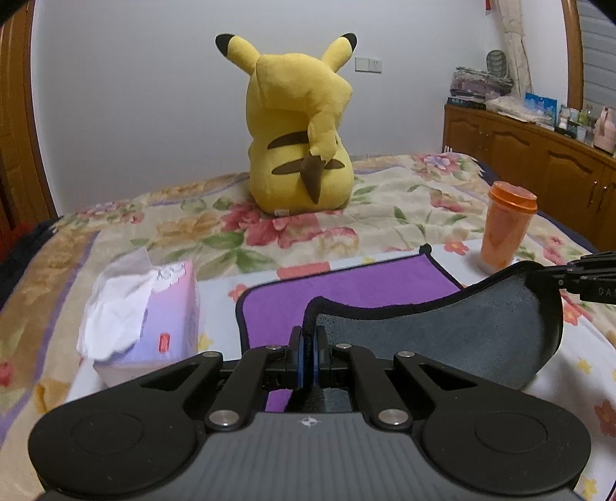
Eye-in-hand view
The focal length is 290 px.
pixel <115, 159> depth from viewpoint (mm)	1226
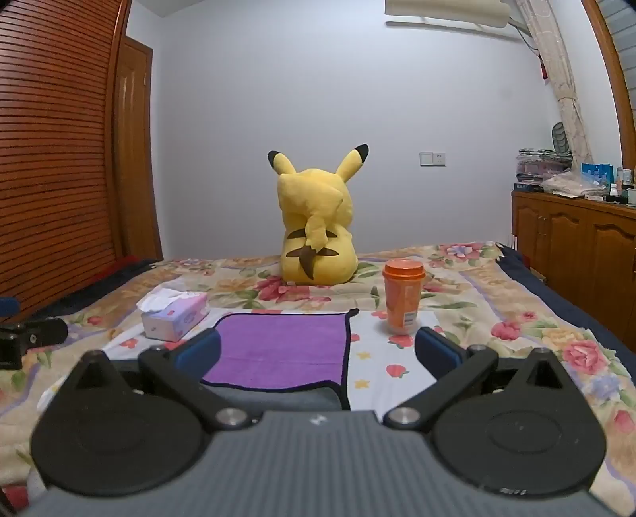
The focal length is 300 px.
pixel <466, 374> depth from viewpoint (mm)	69
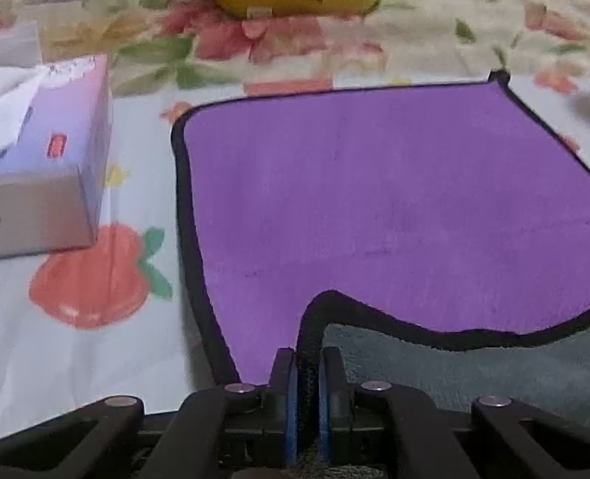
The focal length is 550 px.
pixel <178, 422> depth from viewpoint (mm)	89
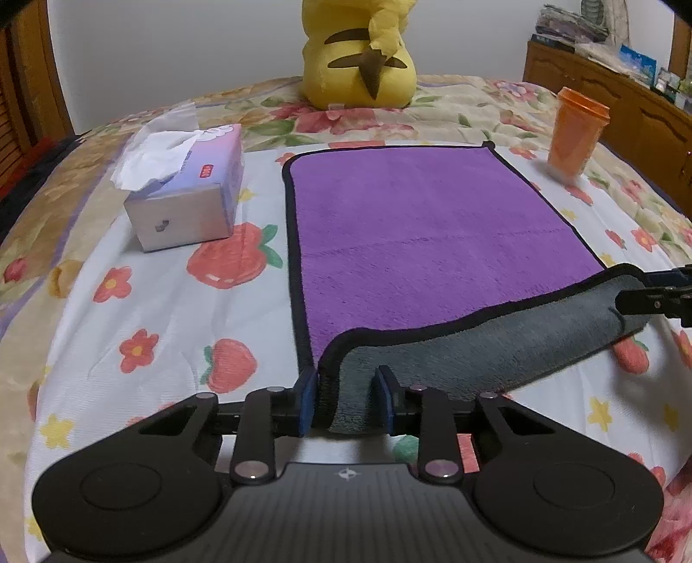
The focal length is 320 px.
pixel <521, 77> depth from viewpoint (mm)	1397
